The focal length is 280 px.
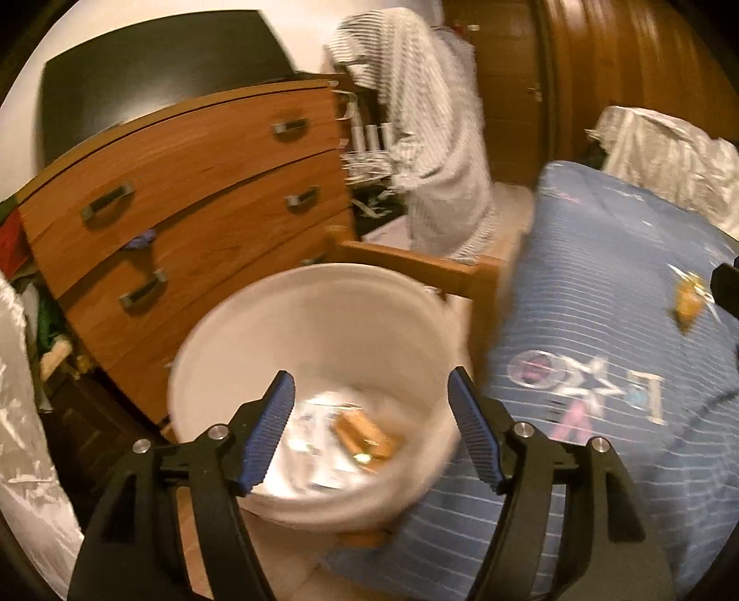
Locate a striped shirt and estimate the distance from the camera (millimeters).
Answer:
[434,138], 1044 millimeters

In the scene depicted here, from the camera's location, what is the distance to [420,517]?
5.73 inches

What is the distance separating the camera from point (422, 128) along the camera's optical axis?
3.373 feet

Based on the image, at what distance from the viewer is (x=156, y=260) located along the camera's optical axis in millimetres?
408

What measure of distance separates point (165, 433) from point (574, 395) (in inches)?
28.78

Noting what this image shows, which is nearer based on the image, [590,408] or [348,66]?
[590,408]

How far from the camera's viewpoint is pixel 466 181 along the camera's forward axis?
1244mm

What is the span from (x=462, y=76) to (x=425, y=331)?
202.5 cm

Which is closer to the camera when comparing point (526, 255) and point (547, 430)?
point (547, 430)

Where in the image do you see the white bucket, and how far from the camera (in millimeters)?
(323, 315), 329 millimeters

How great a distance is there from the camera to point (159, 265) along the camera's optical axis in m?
0.416

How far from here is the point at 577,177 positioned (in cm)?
69.0

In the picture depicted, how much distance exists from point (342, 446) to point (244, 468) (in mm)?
286

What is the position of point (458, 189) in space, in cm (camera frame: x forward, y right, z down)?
(117.6, 39.0, -53.3)

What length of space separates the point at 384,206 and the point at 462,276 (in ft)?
2.441

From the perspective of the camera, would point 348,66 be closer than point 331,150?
No

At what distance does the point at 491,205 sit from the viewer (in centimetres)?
147.3

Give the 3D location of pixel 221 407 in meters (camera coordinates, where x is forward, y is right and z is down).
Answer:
(0.254, -0.160, 0.107)

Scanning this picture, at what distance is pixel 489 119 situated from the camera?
6.333ft
